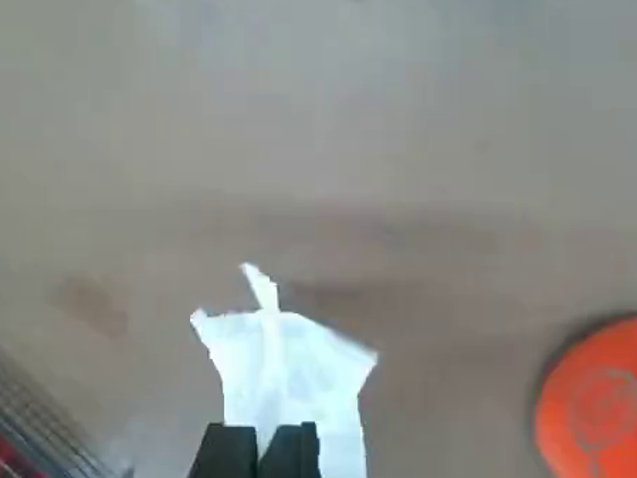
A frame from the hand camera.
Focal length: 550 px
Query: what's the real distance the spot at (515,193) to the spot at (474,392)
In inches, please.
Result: 7.1
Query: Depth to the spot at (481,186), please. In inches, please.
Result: 17.9
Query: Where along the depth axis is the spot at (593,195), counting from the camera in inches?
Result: 17.8
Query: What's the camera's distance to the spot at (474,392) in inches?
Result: 19.5
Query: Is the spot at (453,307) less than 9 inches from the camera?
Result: no
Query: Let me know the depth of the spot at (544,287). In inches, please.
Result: 18.5
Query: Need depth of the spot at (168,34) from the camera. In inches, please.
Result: 17.1
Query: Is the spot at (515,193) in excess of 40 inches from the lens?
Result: no
